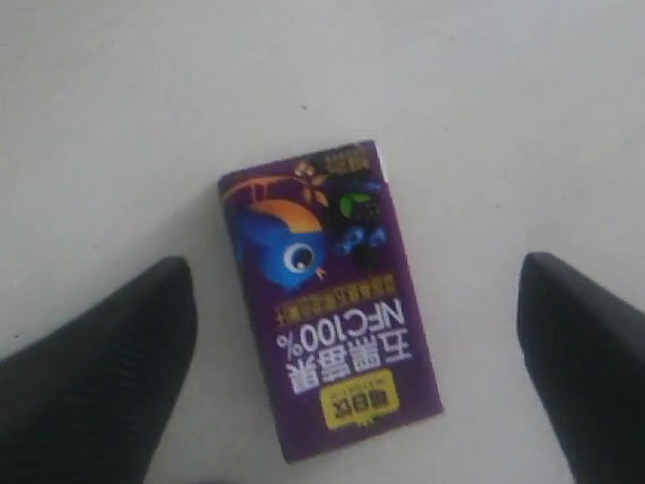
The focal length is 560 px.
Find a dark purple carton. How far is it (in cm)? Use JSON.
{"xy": [310, 219], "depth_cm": 14.7}
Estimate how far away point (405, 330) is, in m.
0.151
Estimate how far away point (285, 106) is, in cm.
17.8
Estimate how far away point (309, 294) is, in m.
0.147
